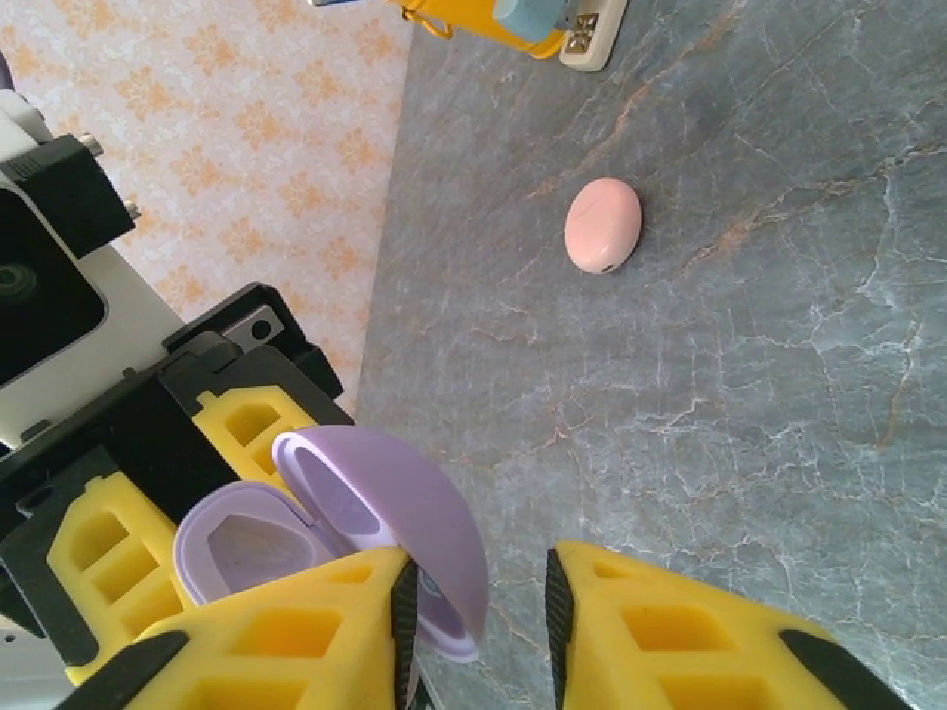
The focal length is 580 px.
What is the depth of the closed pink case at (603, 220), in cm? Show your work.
Actual size ≈ 4.9 cm
Edge pixels: (603, 178), (603, 272)
Apparent size = 272 - 178 = 94 px
Distance from the camera = focal length · actual size / apparent size = 580 · 4.9 / 94 = 30.2 cm
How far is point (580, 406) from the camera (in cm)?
32.6
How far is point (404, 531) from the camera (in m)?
0.089
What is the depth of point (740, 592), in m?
0.222
